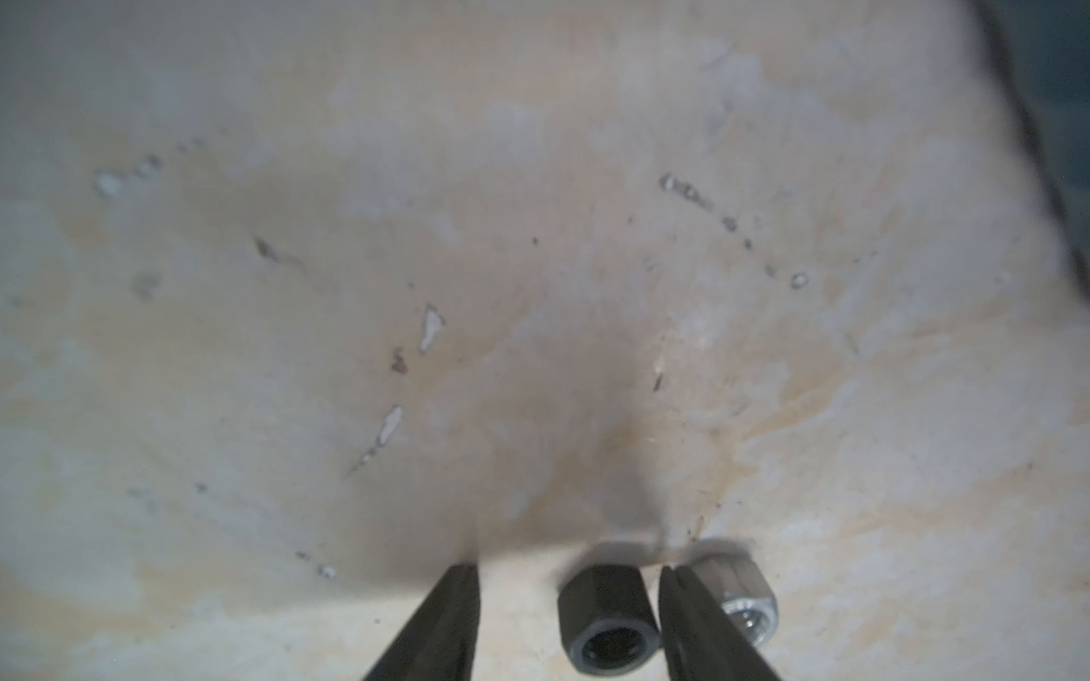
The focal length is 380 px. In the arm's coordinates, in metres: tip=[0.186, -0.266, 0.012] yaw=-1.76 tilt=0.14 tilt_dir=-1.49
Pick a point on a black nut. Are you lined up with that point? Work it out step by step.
Black nut: pixel (607, 618)
Spot straight below the gripper: (557, 566)
Offset right in the picture: about 0.009 m
Offset up in the picture: about 0.000 m
Picture right, in the arm's axes = (cos(yaw), sin(yaw)) = (cos(-1.76), sin(-1.76)) = (-0.188, -0.982)
Picture up, in the arm's axes = (-sin(yaw), cos(yaw)) = (0.982, -0.188)
Move = offset right * picture right + offset up * picture up = 0.009 * (-0.188, -0.982) + 0.000 * (0.982, -0.188) = (-0.002, -0.009) m
Goal = tip + move = (0.186, -0.266) + (-0.002, -0.009) = (0.184, -0.275) m
Length of the move = sqrt((-0.002)^2 + (-0.009)^2) = 0.009 m
Lined up (within 0.02 m)? 0.009 < 0.02, so yes
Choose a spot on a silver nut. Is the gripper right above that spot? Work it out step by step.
Silver nut: pixel (747, 600)
Spot straight below the gripper: (557, 566)
Offset right in the picture: about 0.047 m
Offset up in the picture: about -0.008 m
Picture right, in the arm's axes = (cos(yaw), sin(yaw)) = (cos(-1.76), sin(-1.76)) = (-0.188, -0.982)
Picture up, in the arm's axes = (-sin(yaw), cos(yaw)) = (0.982, -0.188)
Move = offset right * picture right + offset up * picture up = 0.047 * (-0.188, -0.982) + (-0.008) * (0.982, -0.188) = (-0.017, -0.045) m
Goal = tip + move = (0.186, -0.266) + (-0.017, -0.045) = (0.169, -0.311) m
Length of the move = sqrt((-0.017)^2 + (-0.045)^2) = 0.048 m
Lined up (within 0.02 m)? 0.048 >= 0.02, so no
